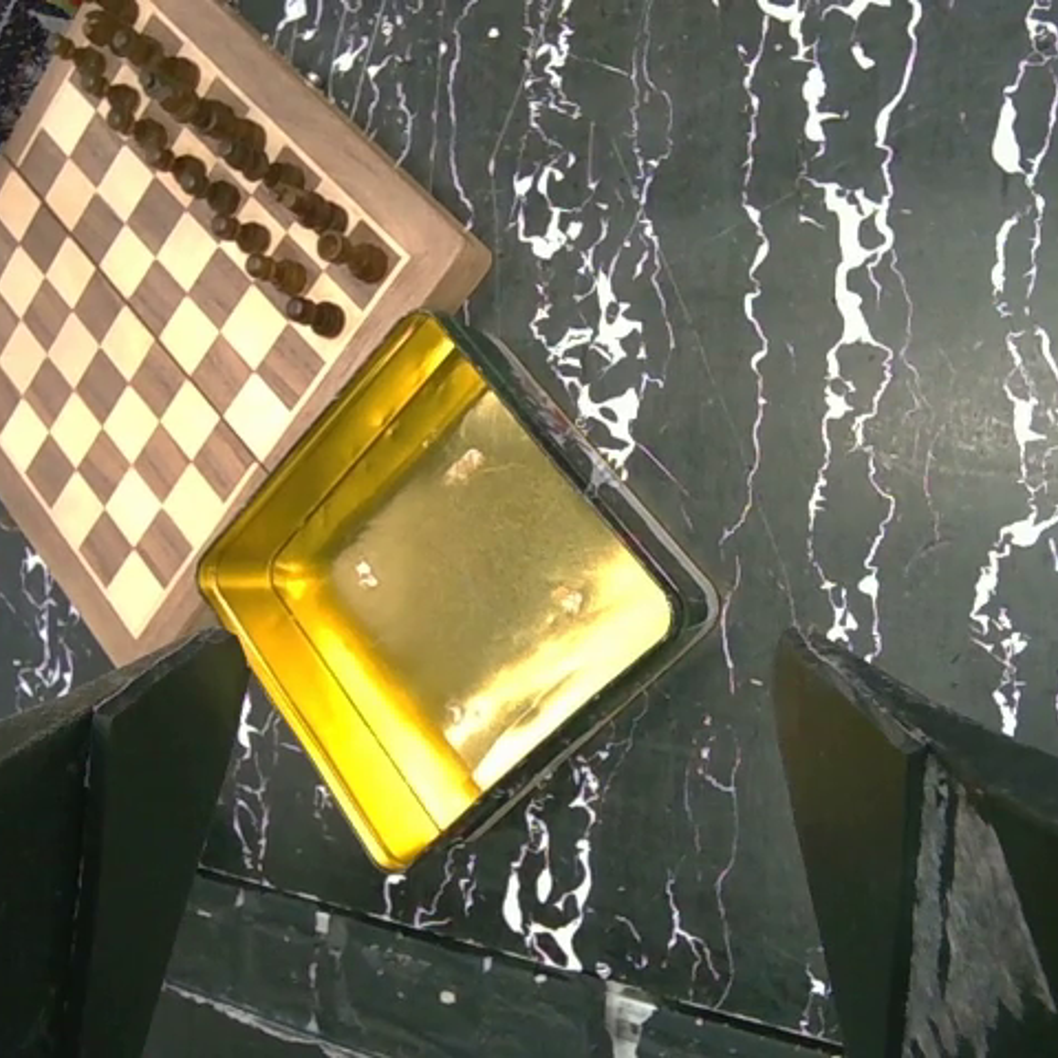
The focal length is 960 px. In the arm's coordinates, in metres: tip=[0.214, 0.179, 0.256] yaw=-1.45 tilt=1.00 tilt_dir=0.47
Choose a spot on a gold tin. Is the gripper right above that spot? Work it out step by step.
Gold tin: at (455, 594)
Where the gripper would land: (820, 604)
Gap right in the picture ≈ -0.162 m
Gap up in the picture ≈ 0.003 m
Picture right, in the arm's axes = (cos(yaw), sin(yaw)) = (cos(-1.45), sin(-1.45)) = (0.121, -0.993)
Picture up, in the arm's axes = (-sin(yaw), cos(yaw)) = (0.993, 0.121)
Move = gap right × picture right + gap up × picture up = -0.162 × (0.121, -0.993) + 0.003 × (0.993, 0.121) = (-0.017, 0.161) m
Target = tip + move = (0.214, 0.179) + (-0.017, 0.161) = (0.197, 0.340) m
Distance to move = √((-0.017)² + 0.161²) = 0.162 m
Lined up (within 0.02 m)? 0.162 ≥ 0.02, so no
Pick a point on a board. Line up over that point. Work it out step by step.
Board: at (124, 375)
Where the gripper would land: (820, 604)
Gap right in the picture ≈ -0.345 m
Gap up in the picture ≈ 0.114 m
Picture right, in the arm's axes = (cos(yaw), sin(yaw)) = (cos(-1.45), sin(-1.45)) = (0.121, -0.993)
Picture up, in the arm's axes = (-sin(yaw), cos(yaw)) = (0.993, 0.121)
Move = gap right × picture right + gap up × picture up = -0.345 × (0.121, -0.993) + 0.114 × (0.993, 0.121) = (0.071, 0.356) m
Target = tip + move = (0.214, 0.179) + (0.071, 0.356) = (0.285, 0.535) m
Distance to move = √(0.071² + 0.356²) = 0.363 m
Lined up before the move (within 0.02 m)? 0.363 ≥ 0.02, so no
